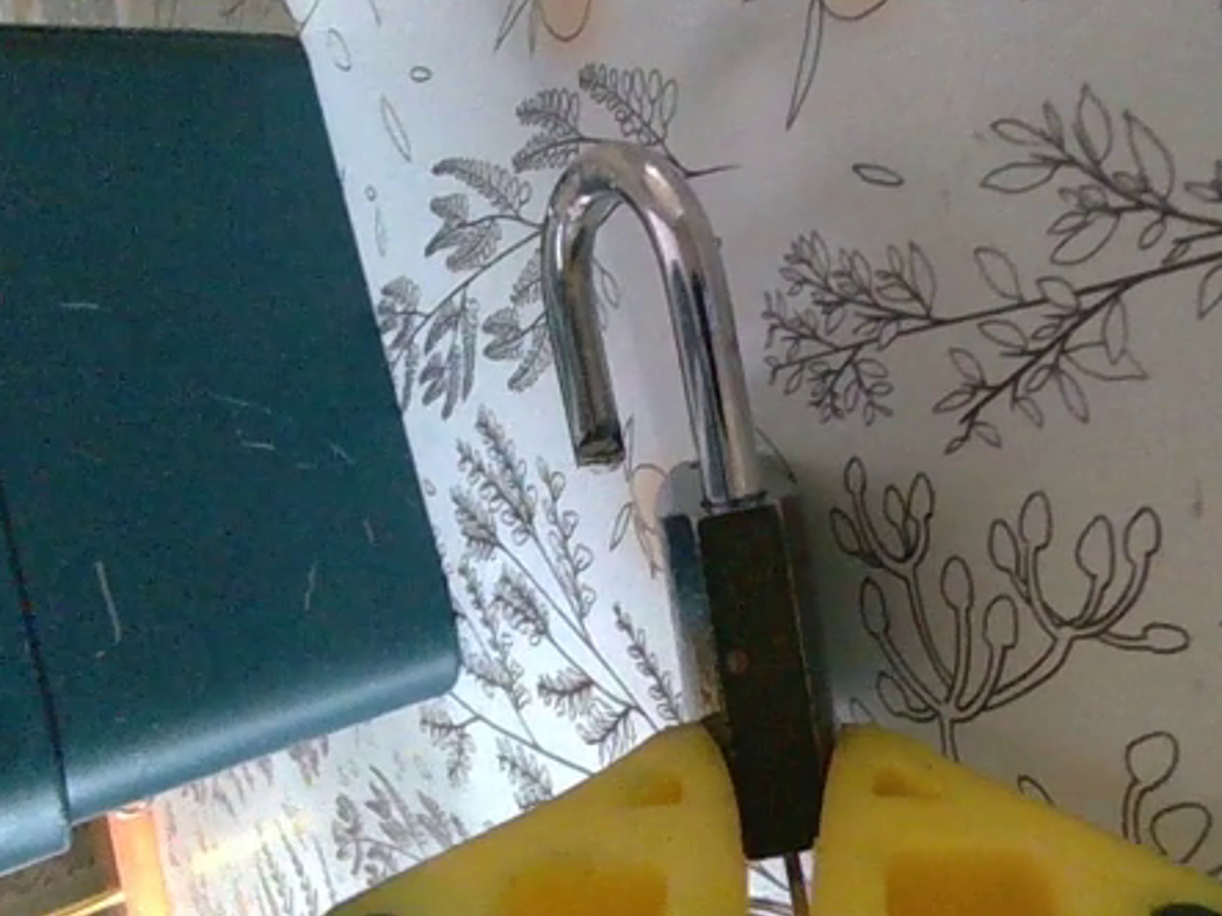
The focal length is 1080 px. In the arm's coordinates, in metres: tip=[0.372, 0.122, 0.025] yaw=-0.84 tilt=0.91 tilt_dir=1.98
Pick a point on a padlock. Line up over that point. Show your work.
Padlock: at (759, 630)
Where the gripper would land: (897, 732)
Error right in the image ≈ -0.001 m
Error up in the image ≈ 0.014 m
Image right, in the arm's axes = (cos(yaw), sin(yaw)) = (cos(-0.84), sin(-0.84)) = (0.667, -0.745)
Image up, in the arm's axes = (-sin(yaw), cos(yaw)) = (0.745, 0.667)
Move = error right × image right + error up × image up = -0.001 × (0.667, -0.745) + 0.014 × (0.745, 0.667) = (0.010, 0.010) m
Goal = tip + move = (0.372, 0.122) + (0.010, 0.010) = (0.382, 0.132) m
Length of the move = √(0.010² + 0.010²) = 0.014 m
Already lined up (within 0.02 m)? 0.014 < 0.02, so yes
